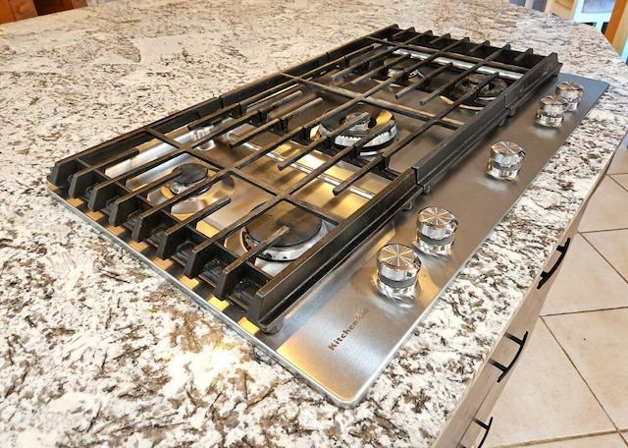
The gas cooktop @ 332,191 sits 100.0 cm from the camera.
